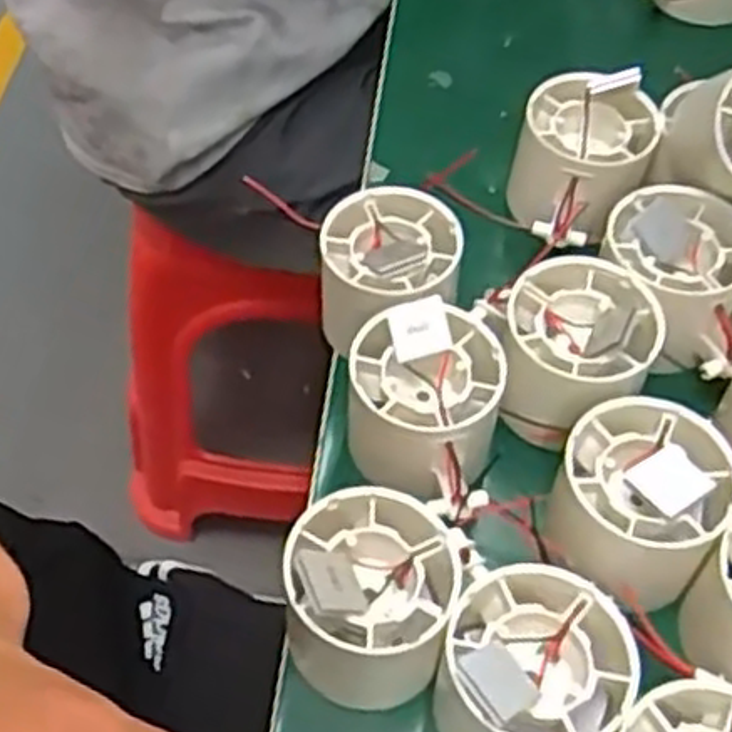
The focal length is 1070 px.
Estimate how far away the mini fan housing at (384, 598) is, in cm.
34.7
